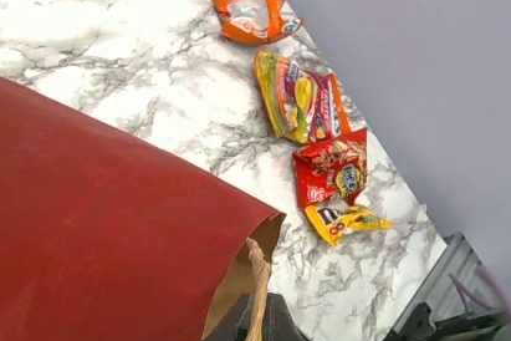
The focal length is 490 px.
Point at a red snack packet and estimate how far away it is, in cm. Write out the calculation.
Position in the image: (328, 167)
Edge pixels: (295, 170), (366, 166)
Span in pixels = √((366 − 295)² + (170 − 166)²) = 71 px
Actual span ≈ 10.1 cm
Depth = focal length × actual span ÷ span in pixels = 490 × 10.1 ÷ 71 = 69.7 cm
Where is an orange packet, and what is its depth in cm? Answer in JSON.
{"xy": [248, 0], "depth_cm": 67.0}
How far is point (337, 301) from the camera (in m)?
0.645
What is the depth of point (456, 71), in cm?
75.0
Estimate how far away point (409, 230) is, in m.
0.804
